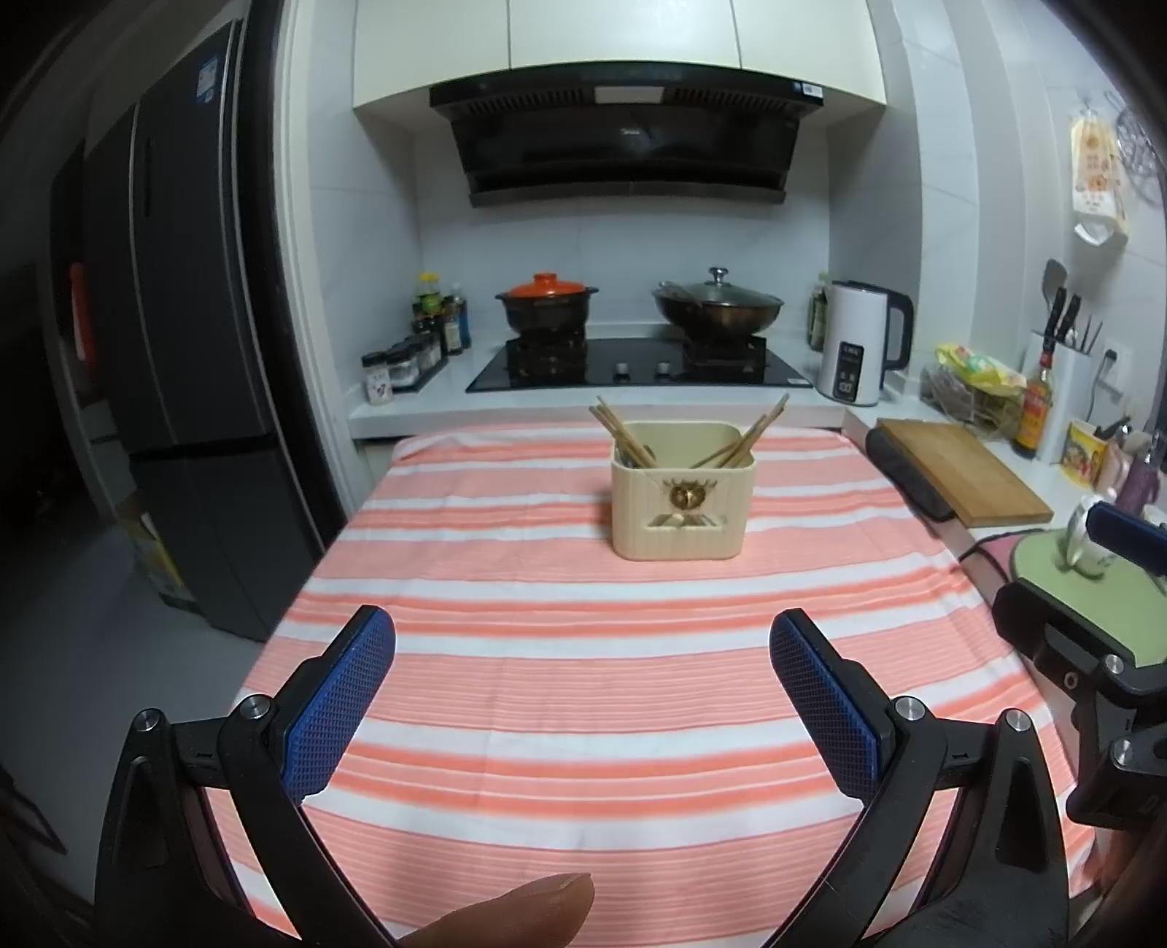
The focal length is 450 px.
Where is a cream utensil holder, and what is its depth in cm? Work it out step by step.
Pixel: (670, 511)
Endpoints: (613, 490), (752, 490)
Size in pixels = 752 − 613 = 139 px
Real size ≈ 15.6 cm
Depth = focal length × real size / size in pixels = 450 × 15.6 / 139 = 50.5 cm
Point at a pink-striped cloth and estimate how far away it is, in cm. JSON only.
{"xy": [573, 709], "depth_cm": 36.0}
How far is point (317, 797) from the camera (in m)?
0.264
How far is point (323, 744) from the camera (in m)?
0.068
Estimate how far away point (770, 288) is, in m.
1.207
